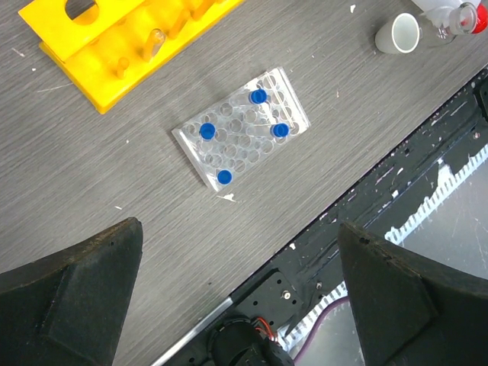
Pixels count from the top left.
[INFO] fingertip-to-yellow tube rack seen at (x=110, y=46) lateral offset: left: 12.1 centimeters
[INFO] the yellow tube rack seen at (x=110, y=46) ahead of fingertips along the approach axis: 21.0 centimeters
